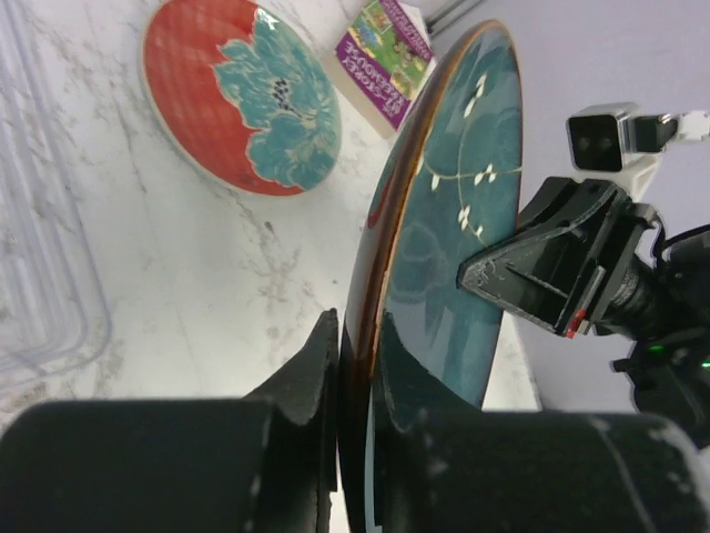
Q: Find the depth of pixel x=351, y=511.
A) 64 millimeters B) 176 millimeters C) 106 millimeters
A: C)
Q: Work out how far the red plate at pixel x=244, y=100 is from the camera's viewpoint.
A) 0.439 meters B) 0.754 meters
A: A)
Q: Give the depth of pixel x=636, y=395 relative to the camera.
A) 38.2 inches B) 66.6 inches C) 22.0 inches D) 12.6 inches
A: D)
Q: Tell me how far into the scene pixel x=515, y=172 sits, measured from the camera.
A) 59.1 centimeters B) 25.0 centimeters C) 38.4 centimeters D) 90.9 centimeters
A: B)
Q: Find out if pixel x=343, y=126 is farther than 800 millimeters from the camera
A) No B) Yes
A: A)
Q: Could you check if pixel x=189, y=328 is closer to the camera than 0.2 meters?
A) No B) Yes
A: A)
